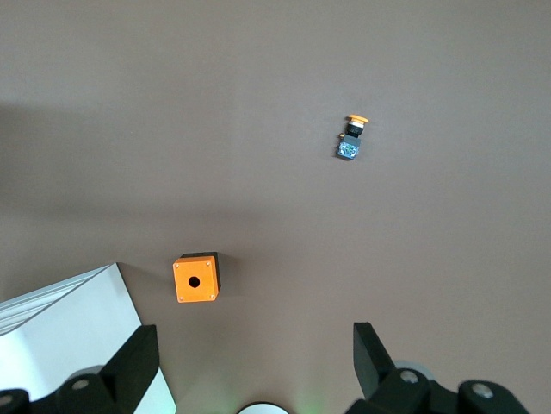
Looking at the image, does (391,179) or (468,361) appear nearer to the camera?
(391,179)

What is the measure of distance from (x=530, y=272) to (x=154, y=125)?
0.801m

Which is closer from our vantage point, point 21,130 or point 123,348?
point 123,348

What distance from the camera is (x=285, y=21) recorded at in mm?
602

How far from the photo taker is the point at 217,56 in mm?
615

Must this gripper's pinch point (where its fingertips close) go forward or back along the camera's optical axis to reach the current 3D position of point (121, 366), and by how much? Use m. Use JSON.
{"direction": "back", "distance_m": 0.049}

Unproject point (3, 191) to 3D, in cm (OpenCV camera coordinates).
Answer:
(-54.7, -3.3, 66.0)

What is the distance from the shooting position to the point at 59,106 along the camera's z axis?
2.080 ft

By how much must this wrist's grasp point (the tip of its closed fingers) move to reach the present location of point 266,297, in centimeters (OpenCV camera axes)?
(-1.2, 12.2, 52.1)

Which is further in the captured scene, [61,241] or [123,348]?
[61,241]

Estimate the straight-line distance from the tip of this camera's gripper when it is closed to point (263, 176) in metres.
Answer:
0.499

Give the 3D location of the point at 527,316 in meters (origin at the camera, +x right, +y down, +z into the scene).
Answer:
(0.515, 0.222, 0.680)

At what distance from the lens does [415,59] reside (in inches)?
23.93

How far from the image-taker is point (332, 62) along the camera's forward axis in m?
0.612

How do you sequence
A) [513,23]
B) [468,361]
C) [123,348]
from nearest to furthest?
1. [123,348]
2. [513,23]
3. [468,361]

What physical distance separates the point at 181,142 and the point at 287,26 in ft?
0.958

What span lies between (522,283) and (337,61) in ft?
1.889

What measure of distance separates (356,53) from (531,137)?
1.208ft

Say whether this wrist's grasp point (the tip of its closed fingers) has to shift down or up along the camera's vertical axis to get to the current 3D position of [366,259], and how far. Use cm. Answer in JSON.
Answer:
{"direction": "down", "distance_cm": 4.2}

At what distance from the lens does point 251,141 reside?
638 mm

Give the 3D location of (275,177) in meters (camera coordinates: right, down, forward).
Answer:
(-0.003, -0.060, 0.647)

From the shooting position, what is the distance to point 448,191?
0.644 m

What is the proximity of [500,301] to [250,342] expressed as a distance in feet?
1.721

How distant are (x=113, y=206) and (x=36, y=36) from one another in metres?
0.341

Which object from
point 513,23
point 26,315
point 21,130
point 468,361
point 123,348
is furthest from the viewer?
point 468,361

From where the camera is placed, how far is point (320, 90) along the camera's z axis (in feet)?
2.035

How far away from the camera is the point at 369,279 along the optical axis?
0.675 metres
